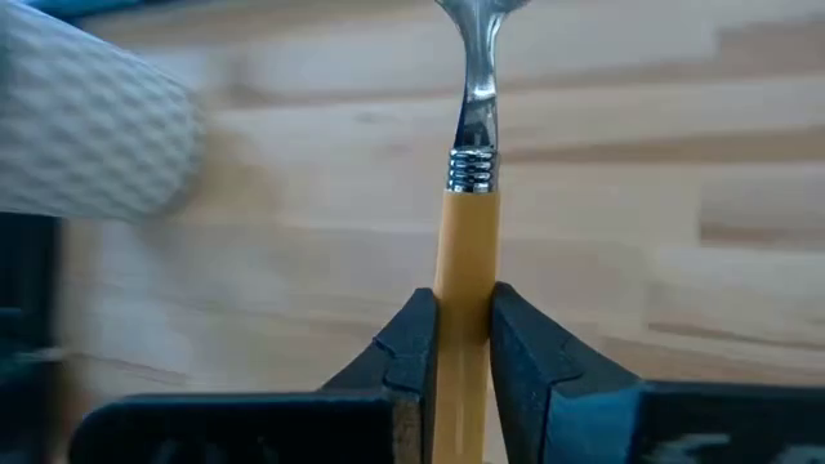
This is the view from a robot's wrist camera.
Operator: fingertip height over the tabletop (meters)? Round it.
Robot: 0.15 metres
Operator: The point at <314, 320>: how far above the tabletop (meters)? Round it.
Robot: 0.00 metres
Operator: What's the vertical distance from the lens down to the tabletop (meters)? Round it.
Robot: 0.25 metres
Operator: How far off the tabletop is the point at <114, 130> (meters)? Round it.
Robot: 0.07 metres
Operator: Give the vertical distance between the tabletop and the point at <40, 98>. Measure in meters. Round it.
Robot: 0.11 metres
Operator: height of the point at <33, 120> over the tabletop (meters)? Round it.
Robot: 0.11 metres
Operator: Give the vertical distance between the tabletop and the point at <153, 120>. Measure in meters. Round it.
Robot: 0.05 metres
